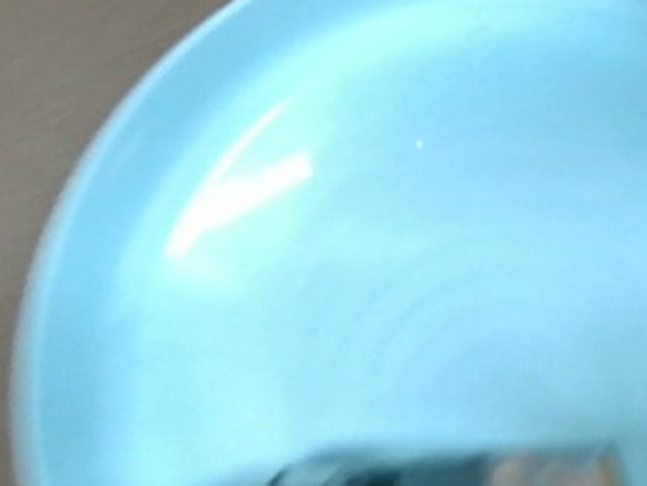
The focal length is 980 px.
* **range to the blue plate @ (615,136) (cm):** 18
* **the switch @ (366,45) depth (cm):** No switch visible
